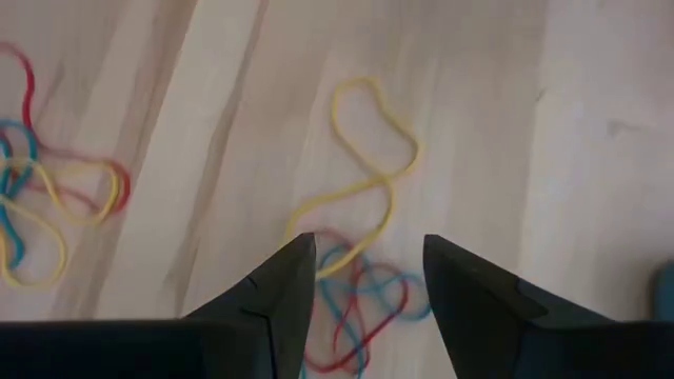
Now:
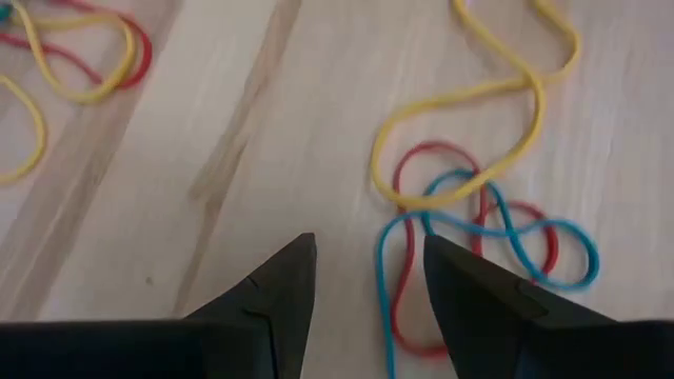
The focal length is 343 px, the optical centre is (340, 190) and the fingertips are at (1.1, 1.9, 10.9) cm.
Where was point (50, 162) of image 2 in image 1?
[69, 270]
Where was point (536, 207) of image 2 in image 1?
[395, 266]
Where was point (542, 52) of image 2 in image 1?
[395, 155]
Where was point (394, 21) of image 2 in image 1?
[293, 139]
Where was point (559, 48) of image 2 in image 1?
[408, 149]
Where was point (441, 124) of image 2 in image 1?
[329, 213]
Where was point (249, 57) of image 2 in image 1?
[196, 178]
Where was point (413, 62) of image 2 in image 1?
[308, 169]
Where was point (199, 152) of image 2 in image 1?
[169, 250]
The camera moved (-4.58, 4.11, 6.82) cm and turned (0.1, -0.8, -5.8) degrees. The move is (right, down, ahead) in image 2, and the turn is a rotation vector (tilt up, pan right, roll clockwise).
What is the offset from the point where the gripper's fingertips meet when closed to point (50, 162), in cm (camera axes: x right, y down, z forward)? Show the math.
Same point in image 1: (69, 270)
Lens distortion: small
Corrected for the turn = (69, 270) rotated by (-0.1, 0.8, 5.8) degrees = (70, 242)
Disparity in y = 242 − 162 = 80 px
Pixels from centre = 242 − 190 = 52 px
Depth = (focal length × move down − pixels from centre × move ahead) / disparity = (343 × 4.11 − 52 × 6.82) / 80 = (1409.73 − 354.64) / 80 = 1055.09 / 80 = 13.2 cm
Right of the camera = (x − centre x) × depth / focal length = (50 − 340) × 13.2 / 343 = -11.2 cm
Down from the camera = (y − centre y) × depth / focal length = (162 − 190) × 13.2 / 343 = -1.1 cm
From the fingertips = (right, down, depth) − fingertips = (-11.2, -1.1, 13.2) − (1.1, 1.9, 10.9) = (-12.3, -3.0, 2.3) cm
Between the fingers? no
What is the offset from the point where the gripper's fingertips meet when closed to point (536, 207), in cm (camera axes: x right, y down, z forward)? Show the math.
Same point in image 1: (395, 266)
Lens distortion: small
Corrected for the turn = (395, 266) rotated by (-0.1, 0.8, 5.8) degrees = (392, 272)
Disparity in x = 392 − 536 = -144 px
Pixels from centre = 392 − 340 = 52 px
Depth = (focal length × move right − pixels from centre × move ahead) / disparity = (343 × (-4.58) − 52 × 6.82) / (-144) = (-1570.94 − 354.64) / (-144) = -1925.58 / (-144) = 13.4 cm
Right of the camera = (x − centre x) × depth / focal length = (536 − 340) × 13.4 / 343 = 7.7 cm
Down from the camera = (y − centre y) × depth / focal length = (207 − 190) × 13.4 / 343 = 0.7 cm
From the fingertips = (right, down, depth) − fingertips = (7.7, 0.7, 13.4) − (1.1, 1.9, 10.9) = (6.6, -1.2, 2.5) cm
Between the fingers? no
